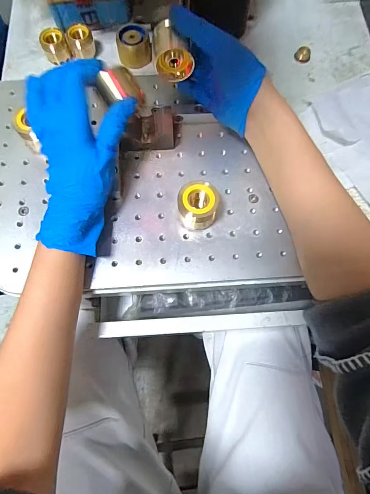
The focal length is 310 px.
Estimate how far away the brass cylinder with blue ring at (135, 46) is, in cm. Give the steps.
Edges: (133, 23), (133, 69)
Physical span ≈ 5.8 cm
Span in the image = 69 − 23 = 46 px
Depth = focal length × physical span / span in the image = 310 × 5.8 / 46 = 39.1 cm
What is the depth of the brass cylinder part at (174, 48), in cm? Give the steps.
Edges: (158, 22), (182, 81)
Physical span ≈ 6.3 cm
Span in the image = √((182 − 158)² + (81 − 22)²) = 64 px
Depth = focal length × physical span / span in the image = 310 × 6.3 / 64 = 30.5 cm
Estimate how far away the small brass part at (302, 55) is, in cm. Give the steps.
Edges: (302, 45), (302, 63)
Physical span ≈ 2.3 cm
Span in the image = 63 − 45 = 18 px
Depth = focal length × physical span / span in the image = 310 × 2.3 / 18 = 39.6 cm
